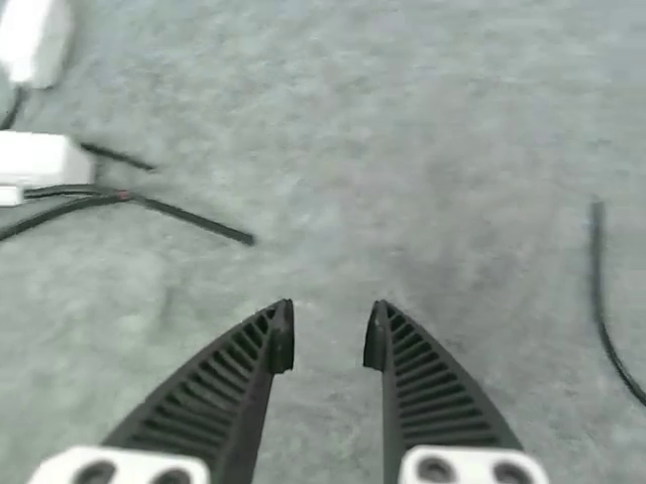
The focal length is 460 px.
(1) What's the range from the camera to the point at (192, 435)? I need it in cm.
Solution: 8.3
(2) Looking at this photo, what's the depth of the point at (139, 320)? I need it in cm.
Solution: 22.8
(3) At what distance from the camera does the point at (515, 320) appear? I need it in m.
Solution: 0.234
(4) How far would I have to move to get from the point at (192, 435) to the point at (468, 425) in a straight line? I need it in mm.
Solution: 51
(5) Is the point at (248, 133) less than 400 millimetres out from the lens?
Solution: Yes
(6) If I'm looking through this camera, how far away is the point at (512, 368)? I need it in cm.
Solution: 22.7
